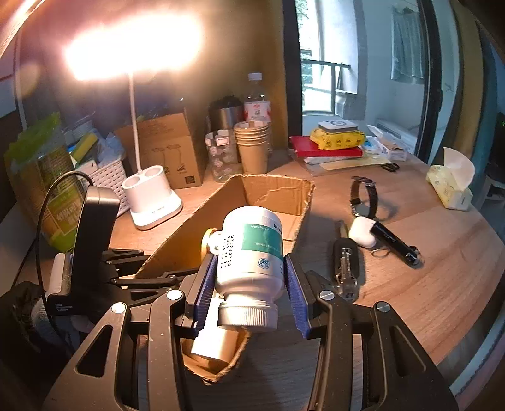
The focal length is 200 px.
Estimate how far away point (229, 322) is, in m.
0.084
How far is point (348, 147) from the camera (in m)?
0.430
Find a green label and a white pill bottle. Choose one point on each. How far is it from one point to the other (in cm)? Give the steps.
Green label: pixel (264, 239), depth ≈ 10.9 cm
White pill bottle: pixel (249, 280), depth ≈ 9.2 cm
Gap across the image ≈ 2.0 cm
Depth gap = 10.9 − 9.2 = 1.7 cm
Total distance = √(gap across the image² + depth gap²) = √(2.0² + 1.7²) = 2.6 cm
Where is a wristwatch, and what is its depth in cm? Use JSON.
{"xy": [358, 209], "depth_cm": 29.8}
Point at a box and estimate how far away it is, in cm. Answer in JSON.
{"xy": [167, 143], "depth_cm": 35.4}
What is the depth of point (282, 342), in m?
0.164
